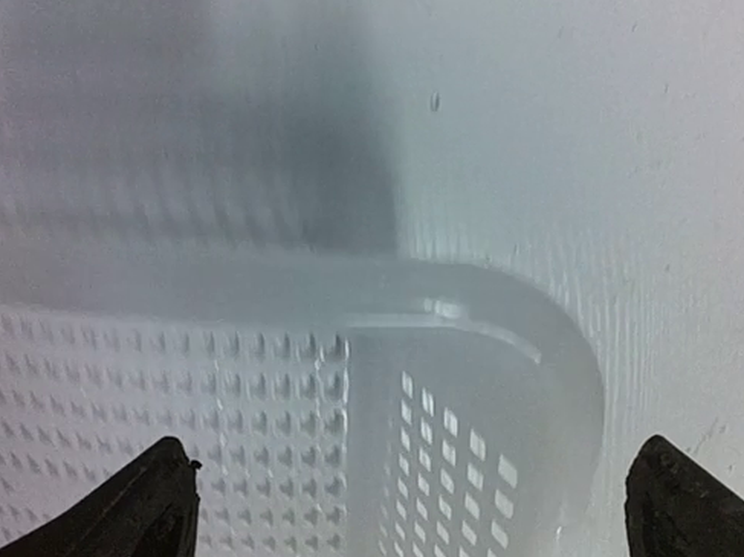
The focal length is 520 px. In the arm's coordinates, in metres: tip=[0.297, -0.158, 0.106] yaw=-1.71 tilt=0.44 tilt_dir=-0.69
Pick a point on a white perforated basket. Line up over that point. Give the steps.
White perforated basket: at (388, 420)
Where the gripper would land: (350, 327)
Error right in the image ≈ 0.015 m
Error up in the image ≈ -0.041 m
Image right, in the arm's axes = (cos(yaw), sin(yaw)) = (cos(-1.71), sin(-1.71)) = (-0.139, -0.990)
Image up, in the arm's axes = (-sin(yaw), cos(yaw)) = (0.990, -0.139)
Move = error right × image right + error up × image up = 0.015 × (-0.139, -0.990) + (-0.041) × (0.990, -0.139) = (-0.043, -0.009) m
Target = tip + move = (0.297, -0.158) + (-0.043, -0.009) = (0.254, -0.167) m
Distance to move = √((-0.043)² + (-0.009)²) = 0.044 m
Lined up already (within 0.02 m)? 0.044 ≥ 0.02, so no
